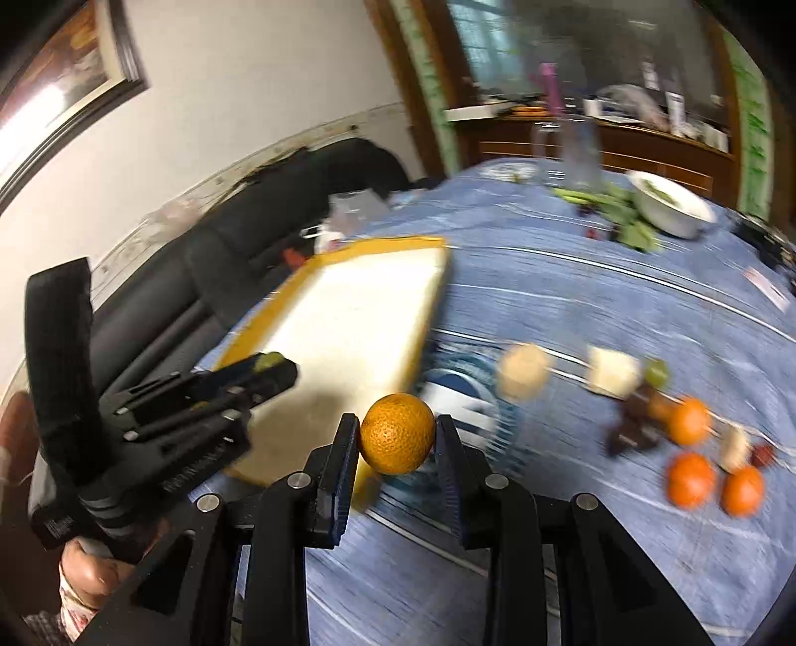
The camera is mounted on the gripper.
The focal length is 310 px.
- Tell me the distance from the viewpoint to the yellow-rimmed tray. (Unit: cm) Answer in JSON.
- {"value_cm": 33.1}
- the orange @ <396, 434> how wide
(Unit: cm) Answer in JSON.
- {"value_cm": 2.7}
